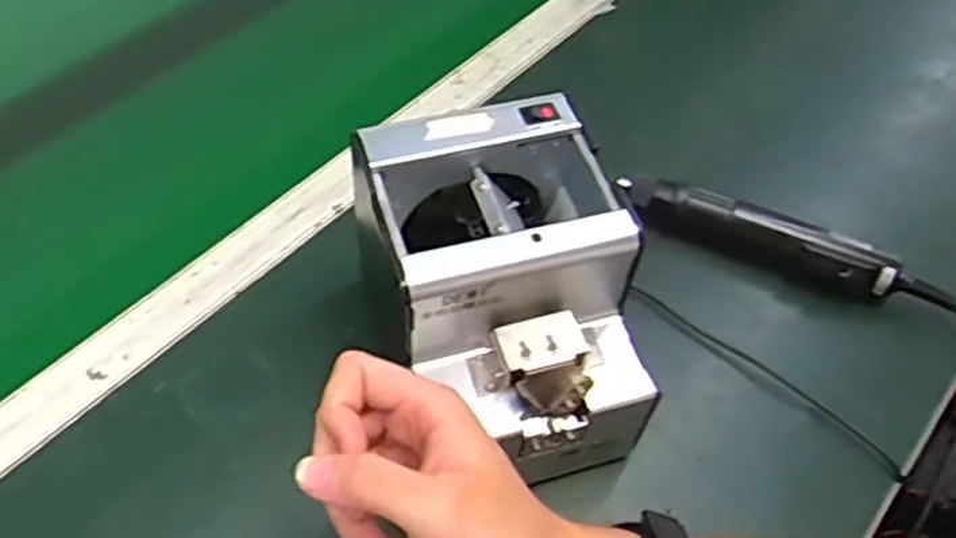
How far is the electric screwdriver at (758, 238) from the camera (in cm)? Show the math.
Opposite edges: (617, 185), (898, 281)
Actual size parallel to the image plane ≈ 20.9 cm
Size in pixels = √((898 - 617)² + (281 - 185)²) = 297 px
Focal length ≈ 850 px
Distance from the camera = focal length × actual size / size in pixels = 850 × 20.9 / 297 = 59.8 cm
